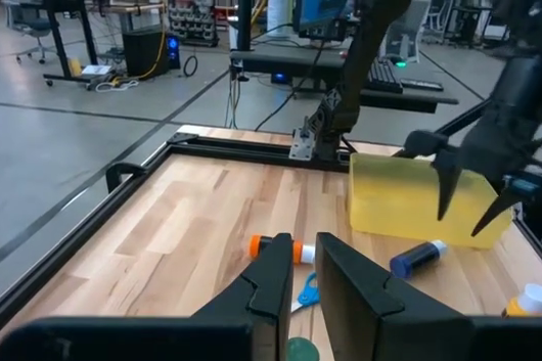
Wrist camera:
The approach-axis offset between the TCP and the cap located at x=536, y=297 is 18.3 centimetres.
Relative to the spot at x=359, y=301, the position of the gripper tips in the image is higher.
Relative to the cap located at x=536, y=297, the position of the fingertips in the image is higher.
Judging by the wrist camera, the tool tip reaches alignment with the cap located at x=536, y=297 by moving down.
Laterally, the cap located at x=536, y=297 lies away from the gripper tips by 25.8 centimetres right.
